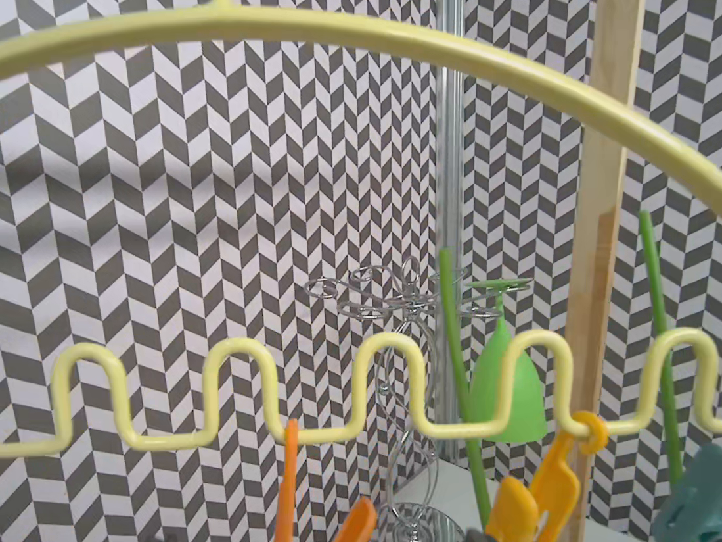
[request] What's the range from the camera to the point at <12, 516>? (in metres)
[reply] I'd estimate 0.292 m.
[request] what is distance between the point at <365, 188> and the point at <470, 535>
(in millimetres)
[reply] Close to 524 mm.
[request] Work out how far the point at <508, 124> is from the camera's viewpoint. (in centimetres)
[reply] 69.1 cm or so.
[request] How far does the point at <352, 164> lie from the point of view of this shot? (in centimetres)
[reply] 56.9 cm.
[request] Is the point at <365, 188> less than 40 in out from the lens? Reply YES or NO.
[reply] YES.
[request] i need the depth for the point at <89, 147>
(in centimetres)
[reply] 32.4 cm, roughly.
